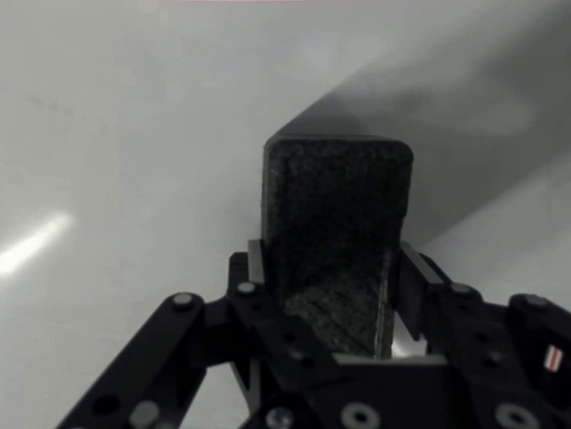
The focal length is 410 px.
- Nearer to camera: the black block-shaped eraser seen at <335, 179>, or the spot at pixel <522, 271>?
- the black block-shaped eraser seen at <335, 179>
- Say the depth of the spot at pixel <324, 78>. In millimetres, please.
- about 166 millimetres
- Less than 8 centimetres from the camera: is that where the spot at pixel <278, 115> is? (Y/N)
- N
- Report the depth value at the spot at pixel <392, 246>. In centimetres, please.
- about 14.9 centimetres
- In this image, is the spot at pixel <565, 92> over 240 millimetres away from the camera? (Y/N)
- N
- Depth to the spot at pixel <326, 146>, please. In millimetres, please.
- about 137 millimetres
